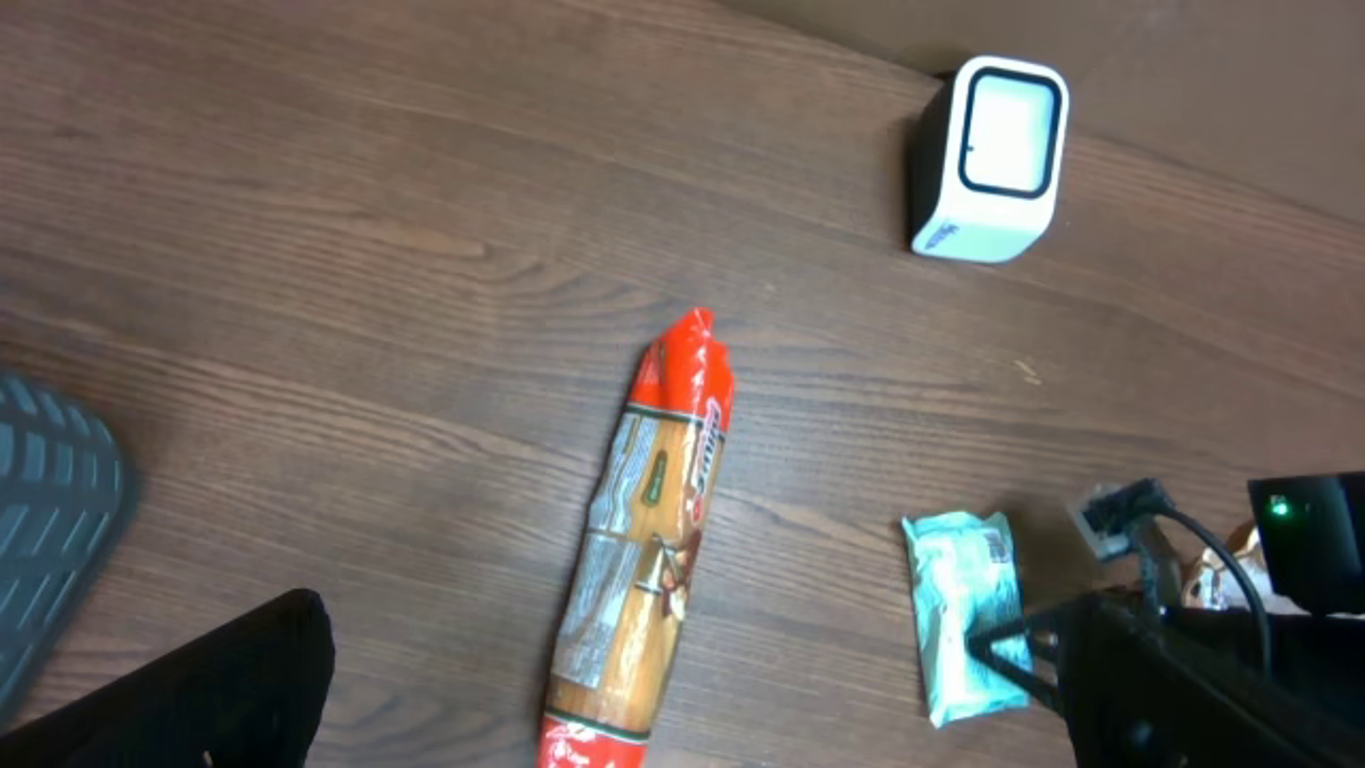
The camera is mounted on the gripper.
Between the teal packet @ (960, 542) and the small white barcode scanner @ (992, 120), what's the distance (mm)? No need to be exact.
Answer:
Around 289 millimetres.
I'm about to grab the small white barcode scanner @ (992, 120). How wide is it (mm)? No need to be exact.
Answer:
Around 108 millimetres.
